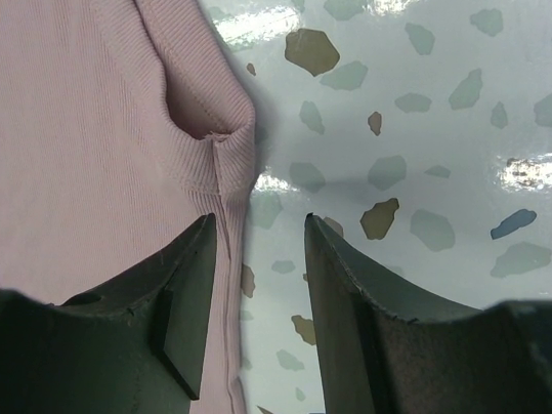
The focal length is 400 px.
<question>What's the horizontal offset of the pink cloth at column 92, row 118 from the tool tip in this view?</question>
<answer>I'd say 8.4 centimetres left.</answer>
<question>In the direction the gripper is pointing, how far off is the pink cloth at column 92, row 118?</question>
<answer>I'd say 6.8 centimetres.</answer>
